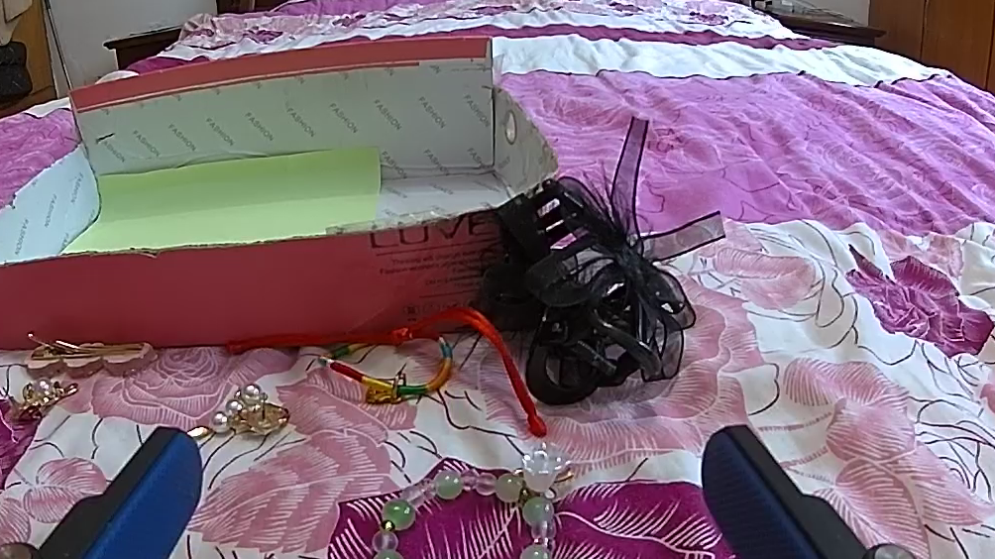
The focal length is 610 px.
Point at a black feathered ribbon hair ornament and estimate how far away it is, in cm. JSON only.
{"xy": [582, 279], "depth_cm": 18.4}
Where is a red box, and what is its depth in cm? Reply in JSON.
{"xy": [460, 149], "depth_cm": 36.5}
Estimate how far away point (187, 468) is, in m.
0.101
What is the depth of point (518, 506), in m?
0.151
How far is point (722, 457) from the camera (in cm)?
9.7
